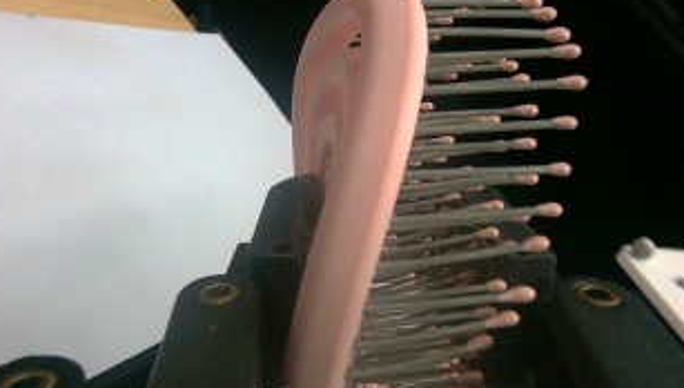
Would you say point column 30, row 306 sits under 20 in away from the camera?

Yep.

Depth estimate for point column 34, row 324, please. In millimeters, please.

222 mm.

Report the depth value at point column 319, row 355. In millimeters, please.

65 mm.

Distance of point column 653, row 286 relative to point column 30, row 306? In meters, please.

0.262 m.

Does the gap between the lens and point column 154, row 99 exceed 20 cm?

Yep.

